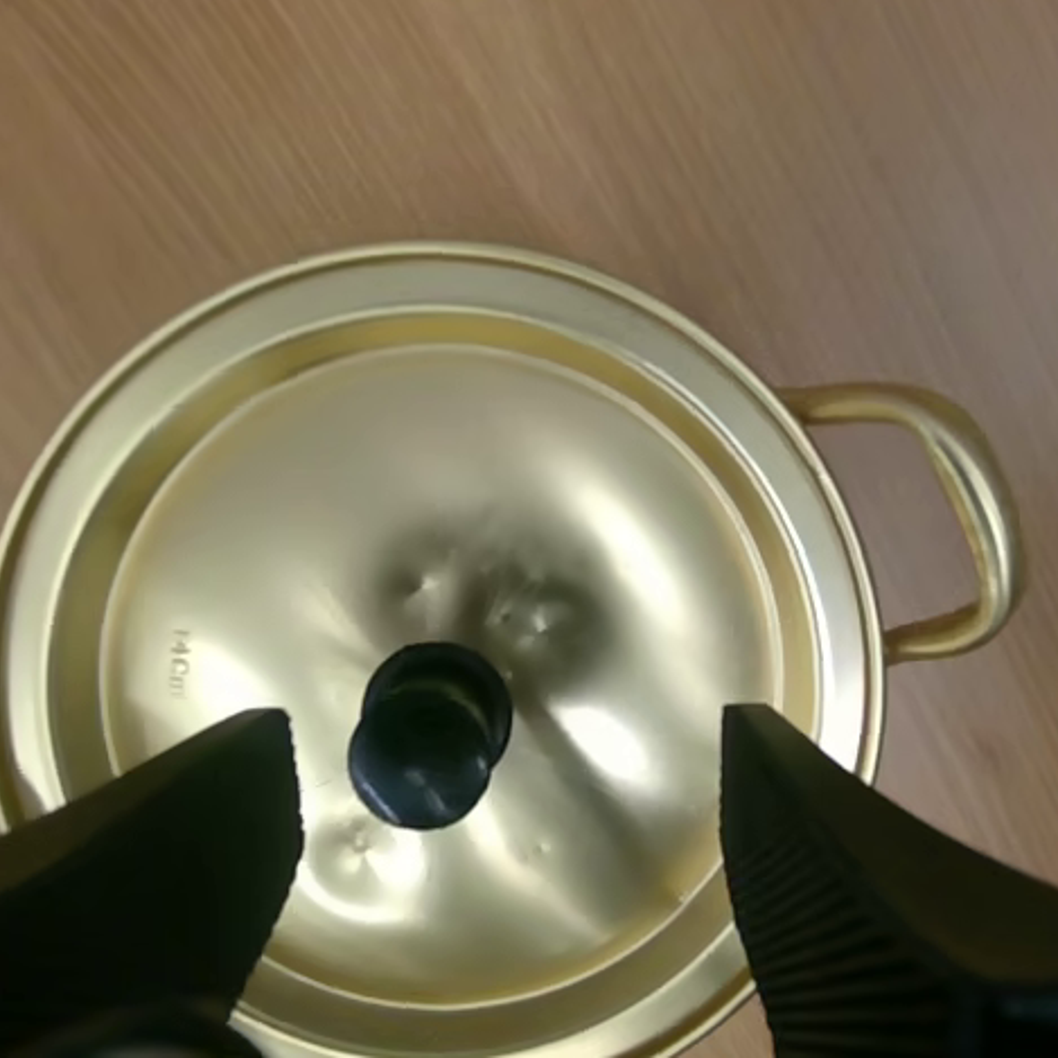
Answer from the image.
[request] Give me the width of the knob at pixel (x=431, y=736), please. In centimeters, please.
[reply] 2.4 centimeters
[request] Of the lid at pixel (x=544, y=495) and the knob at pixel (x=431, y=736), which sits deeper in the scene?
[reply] the lid
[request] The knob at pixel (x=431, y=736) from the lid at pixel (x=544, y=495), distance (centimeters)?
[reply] 4.9 centimeters
